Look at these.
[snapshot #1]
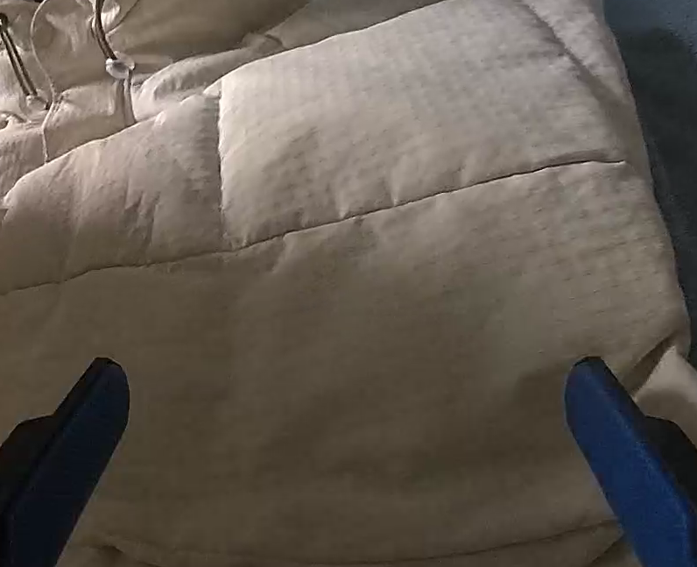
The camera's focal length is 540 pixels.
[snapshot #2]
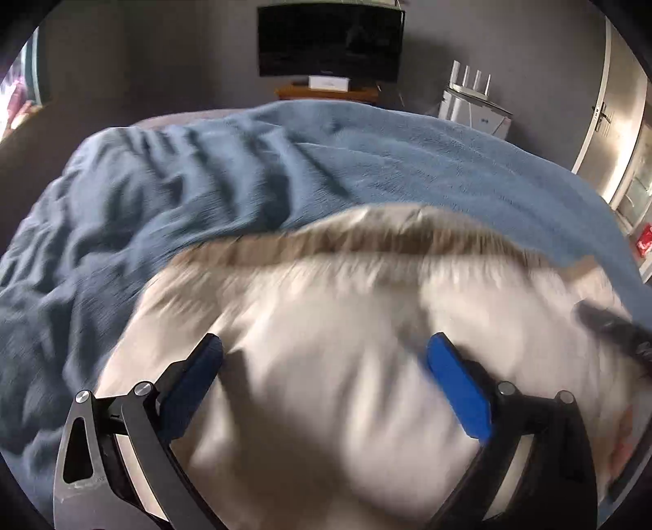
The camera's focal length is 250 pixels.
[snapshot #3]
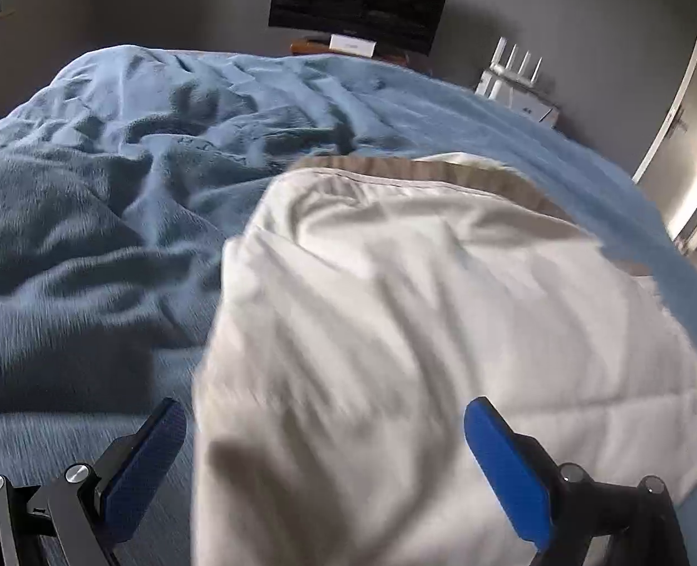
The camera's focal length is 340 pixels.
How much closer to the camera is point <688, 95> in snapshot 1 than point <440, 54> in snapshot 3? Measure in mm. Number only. 1124
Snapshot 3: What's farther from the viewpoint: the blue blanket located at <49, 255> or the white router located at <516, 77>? white router
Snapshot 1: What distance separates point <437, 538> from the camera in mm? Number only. 123
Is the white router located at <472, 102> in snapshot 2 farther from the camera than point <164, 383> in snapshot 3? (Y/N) Y
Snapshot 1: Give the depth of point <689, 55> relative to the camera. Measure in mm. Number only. 208
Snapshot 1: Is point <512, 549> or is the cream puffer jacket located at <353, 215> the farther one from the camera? cream puffer jacket located at <353, 215>
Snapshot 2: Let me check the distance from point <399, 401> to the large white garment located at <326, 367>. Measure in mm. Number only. 36
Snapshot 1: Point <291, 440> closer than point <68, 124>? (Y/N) Y
